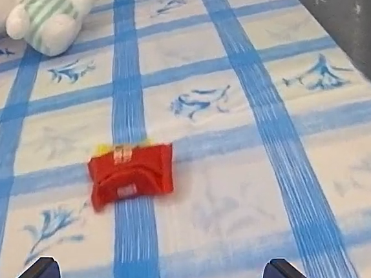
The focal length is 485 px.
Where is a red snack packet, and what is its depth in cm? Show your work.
Position in the image: (132, 179)
Opposite edges: (91, 182), (172, 163)
Size in pixels = √((172 − 91)² + (182 − 163)²) = 83 px
True size ≈ 5.9 cm
Distance = focal length × true size / size in pixels = 485 × 5.9 / 83 = 34.5 cm
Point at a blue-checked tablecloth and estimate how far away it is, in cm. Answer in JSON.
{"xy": [228, 119], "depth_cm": 39.2}
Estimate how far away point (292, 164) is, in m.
0.338
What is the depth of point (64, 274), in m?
0.306
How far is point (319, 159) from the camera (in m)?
0.337
